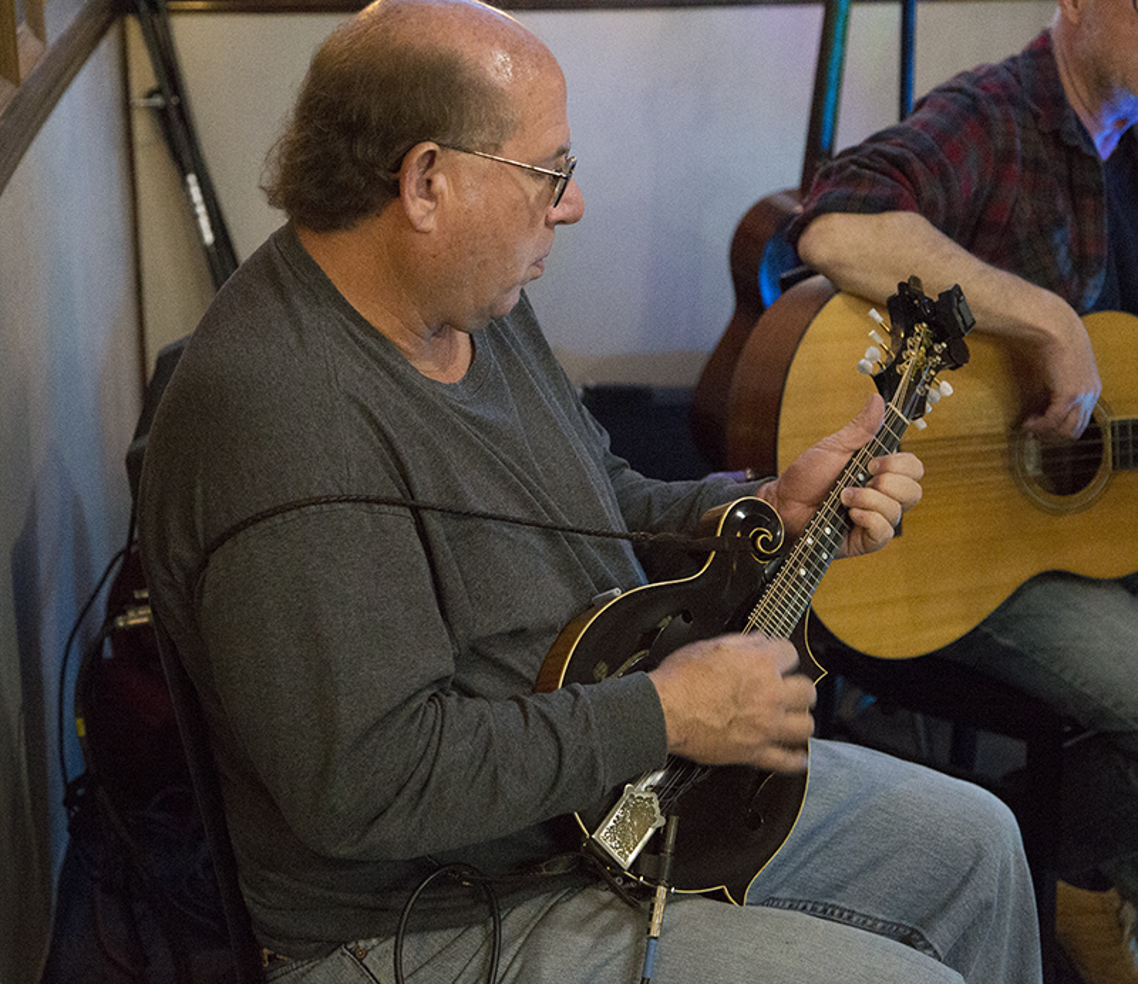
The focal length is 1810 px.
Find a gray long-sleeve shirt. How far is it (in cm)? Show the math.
Pixel: (390, 602)
Edges: (293, 232), (447, 920)
Size in the image = sqrt((447 - 293)^2 + (920 - 232)^2) = 705 px
Physical size ≈ 66.8 cm
Distance = focal length * physical size / size in the image = 1810 * 66.8 / 705 = 171.5 cm
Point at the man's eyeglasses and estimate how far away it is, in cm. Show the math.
Pixel: (542, 171)
Edges: (440, 144), (569, 181)
Size in the image = sqrt((569 - 440)^2 + (181 - 144)^2) = 134 px
Physical size ≈ 13.7 cm
Distance = focal length * physical size / size in the image = 1810 * 13.7 / 134 = 185.1 cm
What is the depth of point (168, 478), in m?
1.692
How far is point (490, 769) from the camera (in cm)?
168.8
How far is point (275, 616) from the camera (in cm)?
162.6
